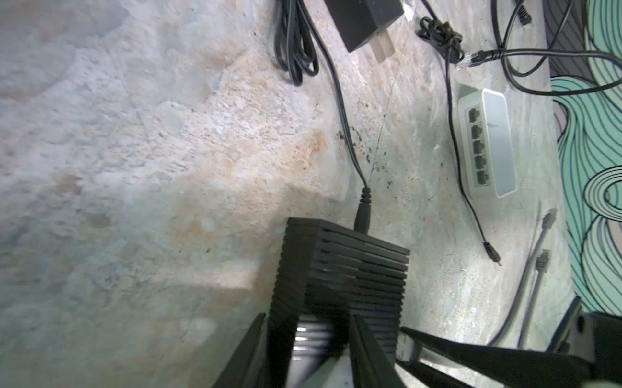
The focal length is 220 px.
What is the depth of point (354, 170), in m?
0.141
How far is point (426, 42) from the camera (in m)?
0.203
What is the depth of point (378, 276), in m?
0.106
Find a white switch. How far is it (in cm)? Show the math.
Pixel: (488, 141)
Endpoints: (478, 89), (490, 192)
Apparent span = √((490 − 478)² + (192 − 89)²) = 104 px
True span ≈ 9.6 cm
Depth = focal length × true span ÷ apparent span = 220 × 9.6 ÷ 104 = 20.3 cm
